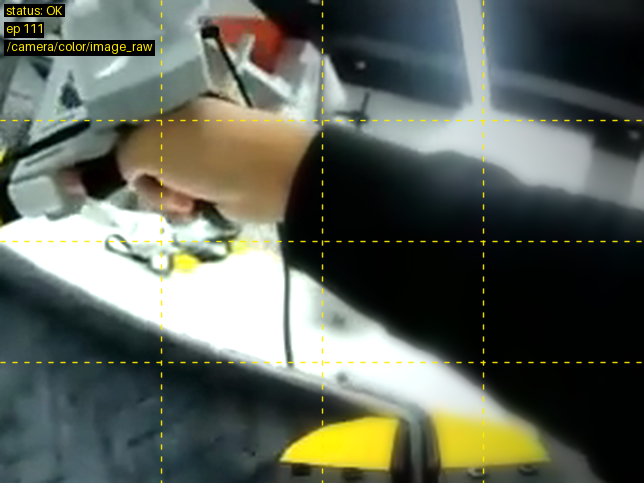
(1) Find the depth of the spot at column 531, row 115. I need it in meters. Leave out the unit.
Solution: 5.06
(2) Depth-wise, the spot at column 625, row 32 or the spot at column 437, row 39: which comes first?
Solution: spot at column 625, row 32
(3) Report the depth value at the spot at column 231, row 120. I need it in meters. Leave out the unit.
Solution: 0.23
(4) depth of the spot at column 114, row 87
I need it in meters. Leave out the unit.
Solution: 0.20
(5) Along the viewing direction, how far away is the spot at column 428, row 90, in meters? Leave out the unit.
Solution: 5.37
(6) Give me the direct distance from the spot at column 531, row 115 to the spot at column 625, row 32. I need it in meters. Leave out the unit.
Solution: 2.31
